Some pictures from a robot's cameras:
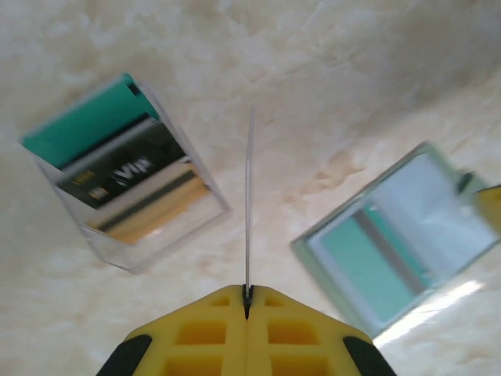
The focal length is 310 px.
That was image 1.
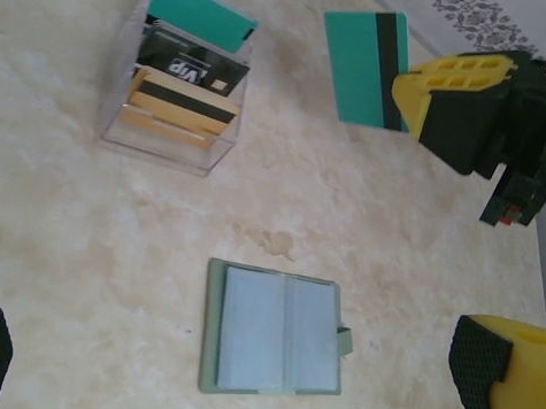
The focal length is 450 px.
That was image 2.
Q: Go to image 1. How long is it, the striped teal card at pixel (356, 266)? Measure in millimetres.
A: 88 millimetres
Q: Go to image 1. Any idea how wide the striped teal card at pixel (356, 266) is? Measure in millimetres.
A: 60 millimetres
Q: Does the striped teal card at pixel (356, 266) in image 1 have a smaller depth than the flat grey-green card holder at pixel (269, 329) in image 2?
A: yes
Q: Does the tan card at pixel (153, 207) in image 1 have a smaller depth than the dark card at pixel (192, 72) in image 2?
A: yes
